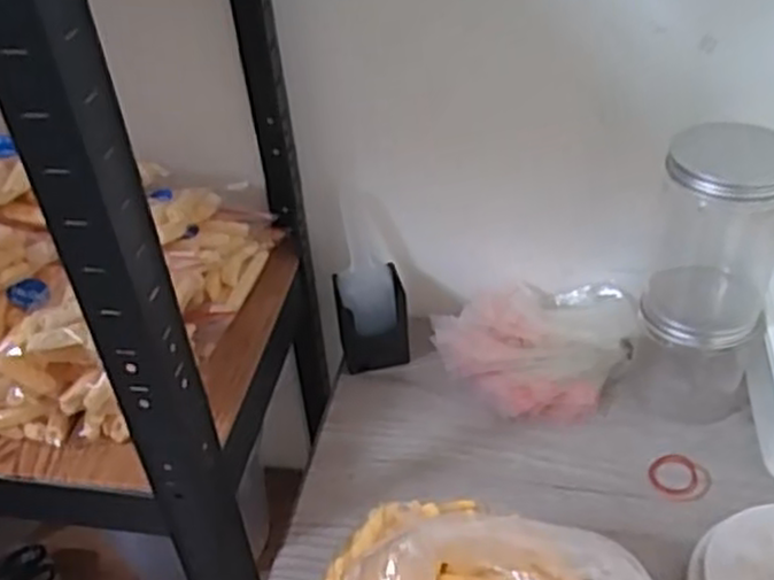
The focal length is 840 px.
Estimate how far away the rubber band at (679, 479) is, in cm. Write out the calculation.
Edge pixels: (647, 477), (710, 477)
True span ≈ 5.0 cm
Apparent span = 710 - 647 = 63 px
Distance = focal length * true span / apparent span = 840 * 5.0 / 63 = 66.7 cm
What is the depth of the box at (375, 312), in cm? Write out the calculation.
Edge pixels: (366, 266), (382, 368)
True span ≈ 9.6 cm
Apparent span = sqrt((382 - 366)^2 + (368 - 266)^2) = 103 px
Distance = focal length * true span / apparent span = 840 * 9.6 / 103 = 78.3 cm
